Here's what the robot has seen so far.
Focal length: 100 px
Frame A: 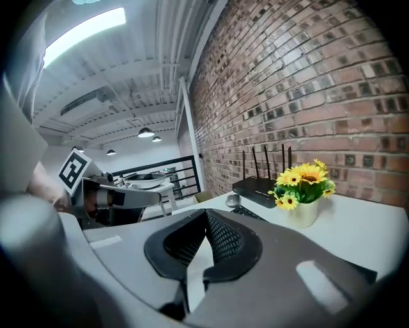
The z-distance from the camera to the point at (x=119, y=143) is 13.1 feet.
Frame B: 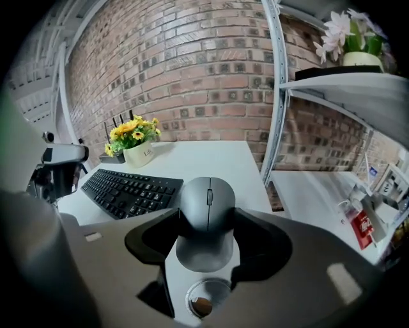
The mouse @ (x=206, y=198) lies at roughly 0.3 feet from the camera.
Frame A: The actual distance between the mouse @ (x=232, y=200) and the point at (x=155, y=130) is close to 17.5 feet.
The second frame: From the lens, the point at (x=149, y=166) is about 1.1 feet away.
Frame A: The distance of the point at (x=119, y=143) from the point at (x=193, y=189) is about 16.1 feet.
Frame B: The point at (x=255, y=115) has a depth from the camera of 1.2 feet.
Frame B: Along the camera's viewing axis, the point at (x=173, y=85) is 1.2 feet out.
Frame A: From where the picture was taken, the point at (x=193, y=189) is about 6.5 feet away.
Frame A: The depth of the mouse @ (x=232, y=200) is 1.3 feet.
